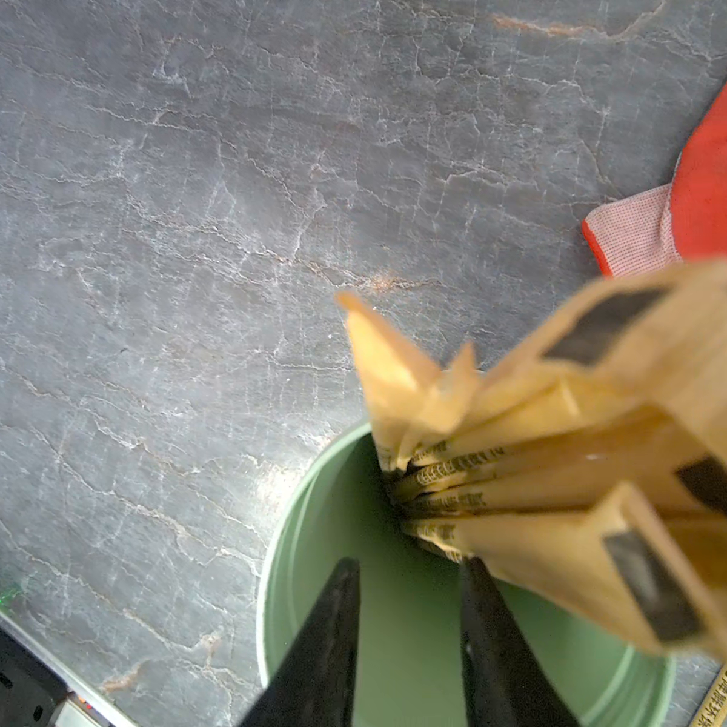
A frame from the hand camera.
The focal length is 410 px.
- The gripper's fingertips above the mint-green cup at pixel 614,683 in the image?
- yes
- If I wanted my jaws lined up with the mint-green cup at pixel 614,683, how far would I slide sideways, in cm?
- 5.8 cm right
